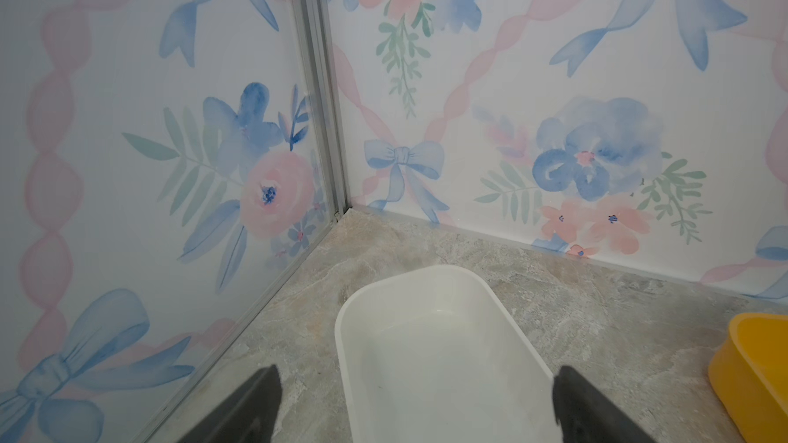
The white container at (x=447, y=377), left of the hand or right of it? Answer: right
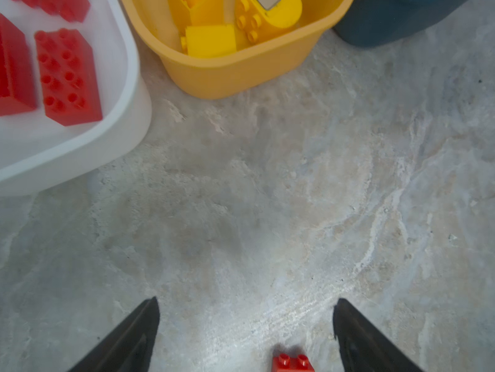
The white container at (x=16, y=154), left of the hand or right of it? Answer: left
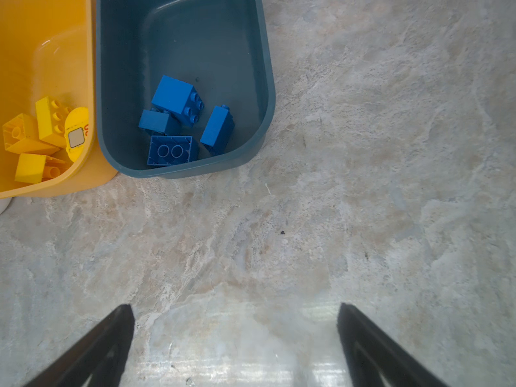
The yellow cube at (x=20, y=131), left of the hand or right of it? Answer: left
